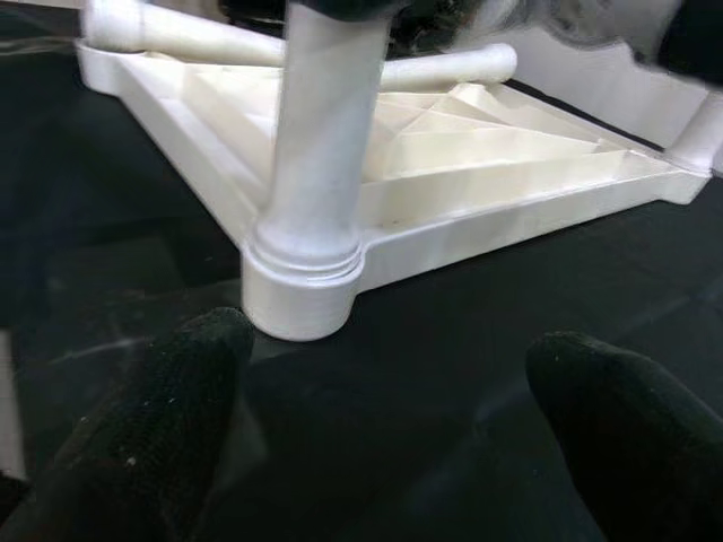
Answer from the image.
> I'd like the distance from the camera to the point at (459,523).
About 0.151 metres from the camera.
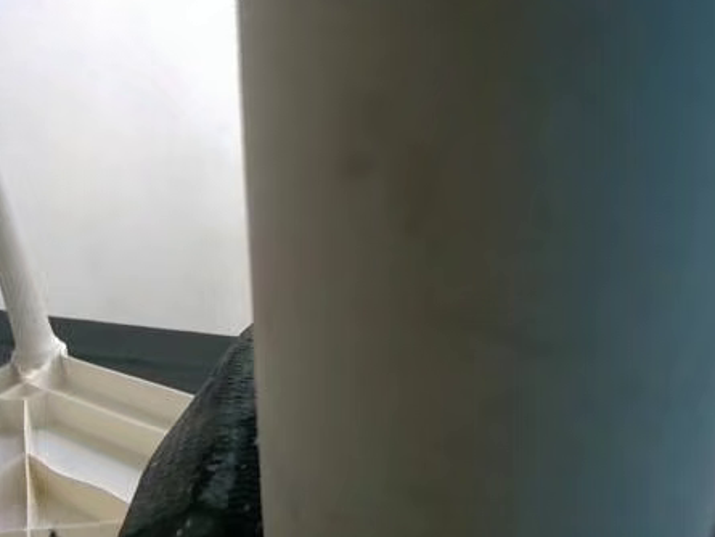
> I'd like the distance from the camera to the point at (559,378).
About 0.057 metres from the camera.
